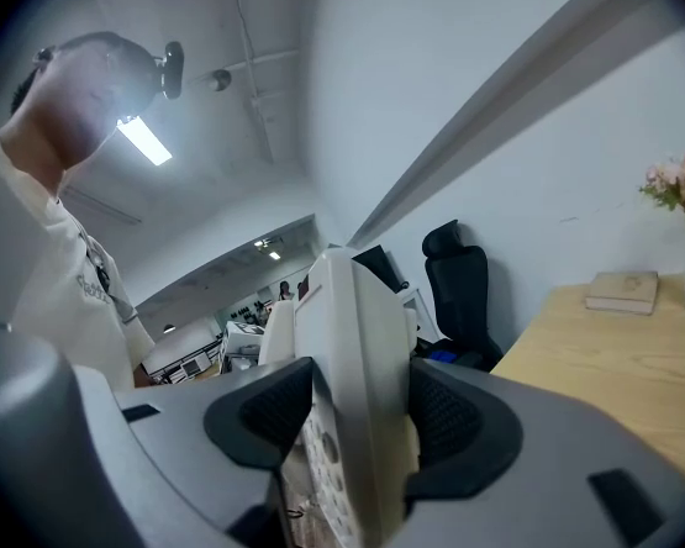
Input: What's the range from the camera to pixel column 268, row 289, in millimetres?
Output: 5853 millimetres
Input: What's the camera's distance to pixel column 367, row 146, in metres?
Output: 1.073 metres
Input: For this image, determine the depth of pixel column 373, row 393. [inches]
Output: 2.9 inches
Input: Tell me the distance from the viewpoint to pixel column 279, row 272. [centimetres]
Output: 584.1 centimetres
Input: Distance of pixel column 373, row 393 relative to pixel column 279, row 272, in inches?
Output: 240.6 inches
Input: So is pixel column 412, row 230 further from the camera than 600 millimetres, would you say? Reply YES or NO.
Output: YES
